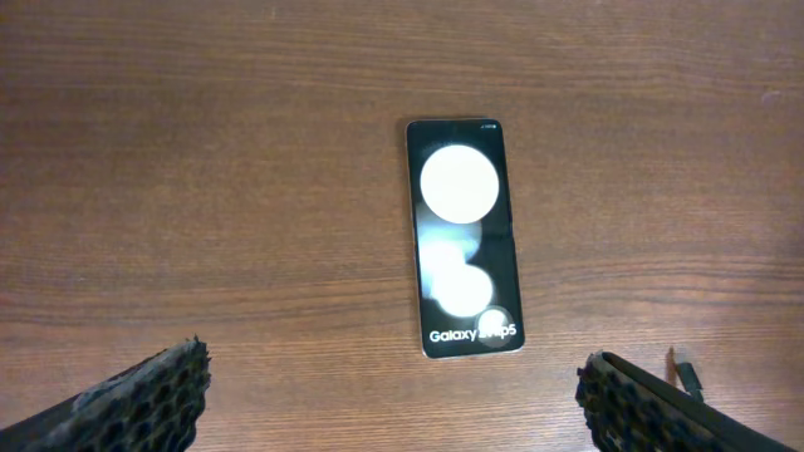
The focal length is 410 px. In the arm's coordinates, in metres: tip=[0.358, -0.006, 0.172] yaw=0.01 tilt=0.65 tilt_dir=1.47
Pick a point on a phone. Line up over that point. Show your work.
Phone: pixel (470, 301)
Spot straight below the gripper: (377, 326)
Error right in the image: about 0.062 m
Error up in the image: about 0.017 m
Image right, in the arm's axes = (cos(yaw), sin(yaw)) = (cos(0.01), sin(0.01)) = (1.000, 0.010)
Image up, in the arm's axes = (-sin(yaw), cos(yaw)) = (-0.010, 1.000)
Move = error right * image right + error up * image up = 0.062 * (1.000, 0.010) + 0.017 * (-0.010, 1.000) = (0.062, 0.018) m
Target = tip + move = (0.358, -0.006) + (0.062, 0.018) = (0.420, 0.012) m
Distance to move = sqrt(0.062^2 + 0.018^2) = 0.065 m
Lined up to begin with (within 0.02 m)? 0.065 >= 0.02, so no
